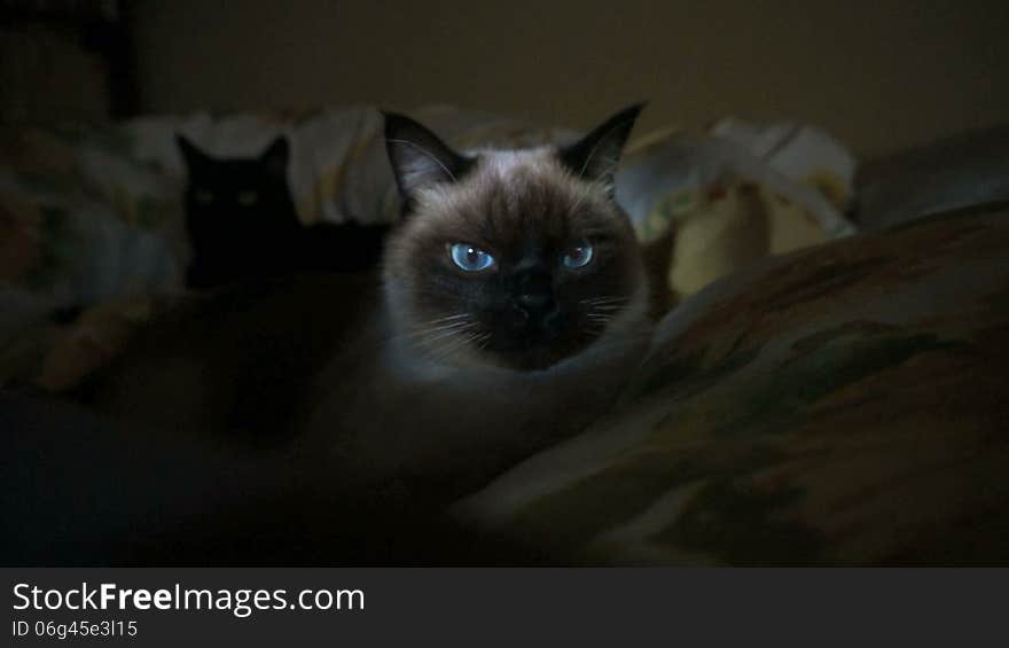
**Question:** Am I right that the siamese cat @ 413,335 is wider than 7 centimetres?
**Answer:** yes

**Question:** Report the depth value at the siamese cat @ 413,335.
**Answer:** 41.6 centimetres

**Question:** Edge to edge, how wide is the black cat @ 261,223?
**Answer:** 15.7 centimetres

